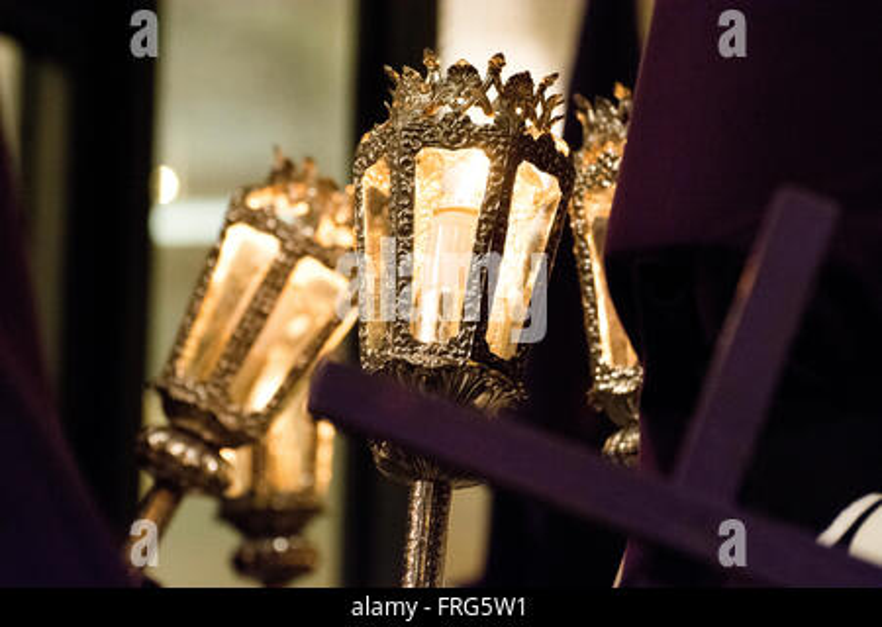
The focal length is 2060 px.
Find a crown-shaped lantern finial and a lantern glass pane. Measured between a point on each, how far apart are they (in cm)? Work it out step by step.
Crown-shaped lantern finial: pixel (473, 95), depth ≈ 169.2 cm
Lantern glass pane: pixel (522, 255), depth ≈ 169.7 cm
Difference in the image plane ≈ 13.8 cm
Depth difference = 169.7 - 169.2 = 0.5 cm
Total distance = sqrt(difference in the image plane^2 + depth difference^2) = sqrt(13.8^2 + 0.5^2) = 13.8 cm
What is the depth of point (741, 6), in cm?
154.5
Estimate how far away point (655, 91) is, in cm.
159.0
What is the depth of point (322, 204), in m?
2.04
